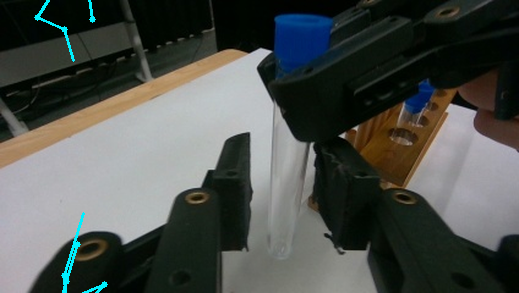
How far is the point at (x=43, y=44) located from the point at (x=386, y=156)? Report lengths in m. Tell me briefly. Roughly 1.742 metres in a straight line.
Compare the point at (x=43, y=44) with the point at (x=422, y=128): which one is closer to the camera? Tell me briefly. Should be the point at (x=422, y=128).
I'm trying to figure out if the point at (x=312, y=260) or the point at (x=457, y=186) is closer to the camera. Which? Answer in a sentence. That's the point at (x=312, y=260).
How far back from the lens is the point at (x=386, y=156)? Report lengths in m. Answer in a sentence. The camera is 0.193 metres from the point at (x=386, y=156).
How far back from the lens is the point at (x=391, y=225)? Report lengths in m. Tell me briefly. About 0.061 metres.
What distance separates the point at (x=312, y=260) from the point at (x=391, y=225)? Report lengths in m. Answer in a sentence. The distance is about 0.179 metres.
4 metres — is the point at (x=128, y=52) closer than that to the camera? Yep
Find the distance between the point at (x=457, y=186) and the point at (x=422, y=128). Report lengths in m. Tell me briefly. About 0.118 metres apart.
